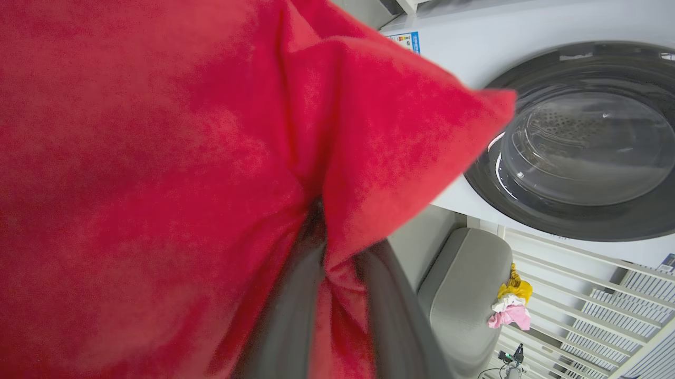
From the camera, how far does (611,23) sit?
0.313 m

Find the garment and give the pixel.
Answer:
[158, 185]

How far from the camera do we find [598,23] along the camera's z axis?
32.2cm

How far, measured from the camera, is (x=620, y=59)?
0.316 metres
